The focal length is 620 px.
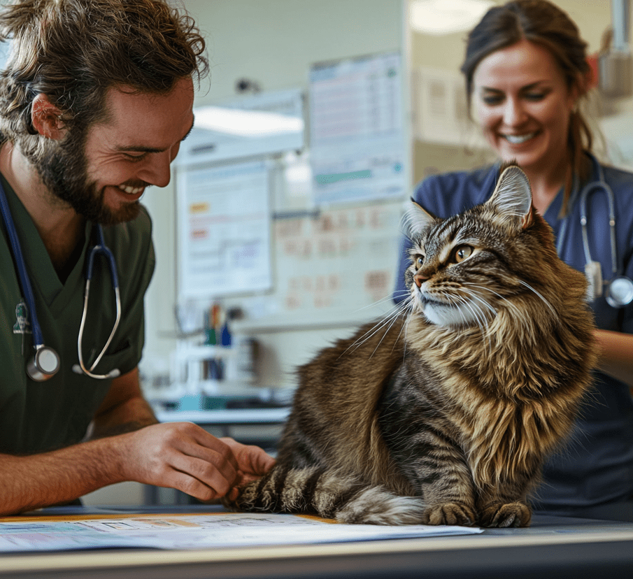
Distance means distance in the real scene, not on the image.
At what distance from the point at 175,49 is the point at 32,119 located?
29 cm

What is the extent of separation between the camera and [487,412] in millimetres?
837

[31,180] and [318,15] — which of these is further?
[318,15]

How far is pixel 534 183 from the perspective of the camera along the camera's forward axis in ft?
5.08

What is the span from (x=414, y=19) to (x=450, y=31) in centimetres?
18

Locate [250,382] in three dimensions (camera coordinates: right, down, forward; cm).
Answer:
(-40, 57, 379)

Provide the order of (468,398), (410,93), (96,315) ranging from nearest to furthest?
(468,398)
(96,315)
(410,93)

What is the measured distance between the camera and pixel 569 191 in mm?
1487

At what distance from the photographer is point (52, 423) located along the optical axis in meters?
1.29

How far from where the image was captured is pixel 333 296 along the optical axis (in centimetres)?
368

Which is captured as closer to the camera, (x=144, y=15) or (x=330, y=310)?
(x=144, y=15)

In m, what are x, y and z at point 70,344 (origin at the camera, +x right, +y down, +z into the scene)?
(-0.51, 0.11, 1.29)

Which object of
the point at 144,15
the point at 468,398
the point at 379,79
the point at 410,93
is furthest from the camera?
the point at 379,79

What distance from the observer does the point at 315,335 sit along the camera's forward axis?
370 centimetres

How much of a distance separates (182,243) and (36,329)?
3074mm

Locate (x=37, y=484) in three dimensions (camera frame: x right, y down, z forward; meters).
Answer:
(-0.44, 0.31, 0.98)

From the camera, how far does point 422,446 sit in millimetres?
868

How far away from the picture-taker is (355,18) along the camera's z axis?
3.62 meters

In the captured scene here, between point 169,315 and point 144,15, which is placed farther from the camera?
point 169,315

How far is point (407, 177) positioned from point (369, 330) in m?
2.45

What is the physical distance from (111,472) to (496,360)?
2.13ft

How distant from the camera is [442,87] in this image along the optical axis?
116 inches

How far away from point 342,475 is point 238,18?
12.1 feet
